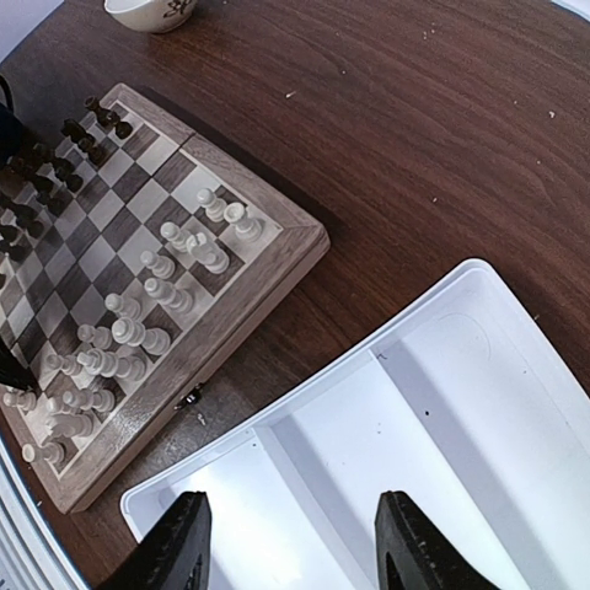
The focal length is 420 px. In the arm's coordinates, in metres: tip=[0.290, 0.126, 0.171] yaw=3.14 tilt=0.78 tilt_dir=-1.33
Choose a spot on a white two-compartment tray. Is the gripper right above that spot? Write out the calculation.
White two-compartment tray: pixel (456, 408)
Going straight down, the gripper lands at: (354, 464)
Error right in the picture ~ 0.064 m
Error up in the picture ~ 0.029 m
Picture right, in the arm's axes = (cos(yaw), sin(yaw)) = (cos(3.14), sin(3.14)) = (-1.000, 0.002)
Picture up, in the arm's axes = (-sin(yaw), cos(yaw)) = (-0.002, -1.000)
Move = error right * picture right + error up * picture up = 0.064 * (-1.000, 0.002) + 0.029 * (-0.002, -1.000) = (-0.064, -0.029) m
Goal = tip + move = (0.290, 0.126) + (-0.064, -0.029) = (0.226, 0.097) m
Distance to move = sqrt((-0.064)**2 + (-0.029)**2) = 0.070 m
Lined up (within 0.02 m)? 0.070 >= 0.02, so no
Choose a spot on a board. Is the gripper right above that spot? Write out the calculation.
Board: pixel (85, 255)
Going straight down, the gripper lands at: (354, 464)
Error right in the picture ~ -0.202 m
Error up in the picture ~ 0.155 m
Picture right, in the arm's axes = (cos(yaw), sin(yaw)) = (cos(3.14), sin(3.14)) = (-1.000, 0.002)
Picture up, in the arm's axes = (-sin(yaw), cos(yaw)) = (-0.002, -1.000)
Move = error right * picture right + error up * picture up = -0.202 * (-1.000, 0.002) + 0.155 * (-0.002, -1.000) = (0.202, -0.155) m
Goal = tip + move = (0.290, 0.126) + (0.202, -0.155) = (0.492, -0.029) m
Distance to move = sqrt(0.202**2 + (-0.155)**2) = 0.255 m
Lined up (within 0.02 m)? 0.255 >= 0.02, so no
